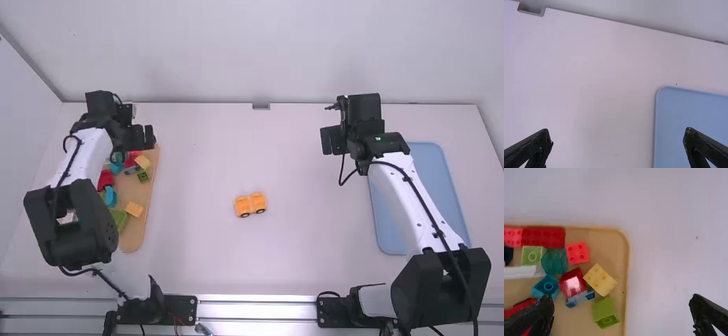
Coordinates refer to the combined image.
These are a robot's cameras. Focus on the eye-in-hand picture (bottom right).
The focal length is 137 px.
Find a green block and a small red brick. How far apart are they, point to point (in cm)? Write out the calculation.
Green block: at (604, 312), depth ≈ 20.3 cm
Small red brick: at (577, 253), depth ≈ 22.0 cm
Gap across the image ≈ 9.9 cm
Depth gap = 22.0 - 20.3 = 1.7 cm
Total distance = sqrt(gap across the image^2 + depth gap^2) = sqrt(9.9^2 + 1.7^2) = 10.0 cm
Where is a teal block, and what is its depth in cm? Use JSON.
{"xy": [547, 286], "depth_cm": 21.3}
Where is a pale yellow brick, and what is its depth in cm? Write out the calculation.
Location: (600, 279)
Edges: (589, 270), (611, 291)
Apparent span = sqrt((611 - 589)^2 + (291 - 270)^2) = 30 px
Real span ≈ 5.0 cm
Distance from the camera = focal length * real span / apparent span = 137 * 5.0 / 30 = 22.8 cm
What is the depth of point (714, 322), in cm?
7.2
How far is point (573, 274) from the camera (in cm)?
21.4
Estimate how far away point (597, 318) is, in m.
0.200
